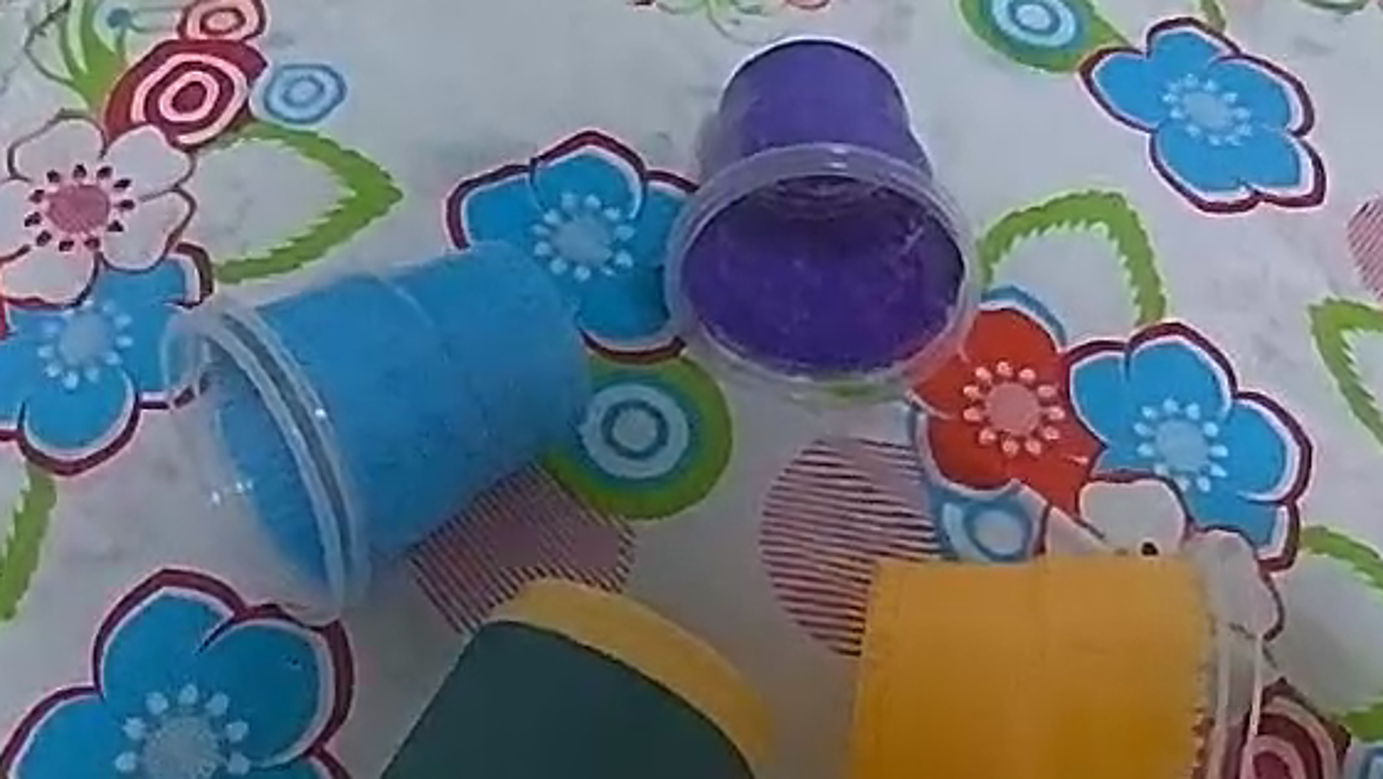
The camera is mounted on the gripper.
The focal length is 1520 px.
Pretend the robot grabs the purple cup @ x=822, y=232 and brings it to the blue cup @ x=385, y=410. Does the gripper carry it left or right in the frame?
Left.
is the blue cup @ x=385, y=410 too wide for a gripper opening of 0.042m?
Yes.
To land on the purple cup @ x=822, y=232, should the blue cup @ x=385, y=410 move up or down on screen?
Up.
